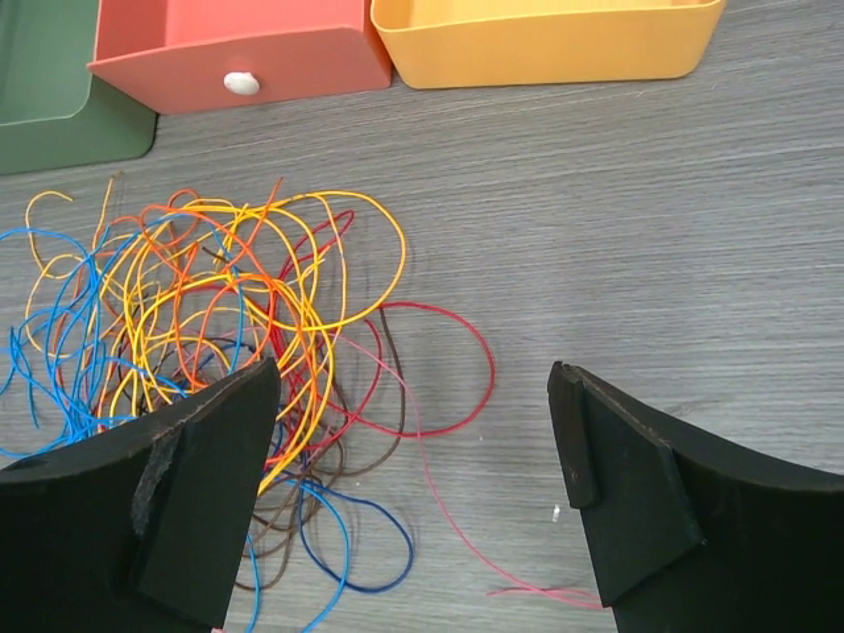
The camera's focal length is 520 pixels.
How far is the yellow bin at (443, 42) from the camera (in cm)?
27.7
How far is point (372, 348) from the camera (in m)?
0.308
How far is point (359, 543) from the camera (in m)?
0.288
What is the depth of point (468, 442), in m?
0.285
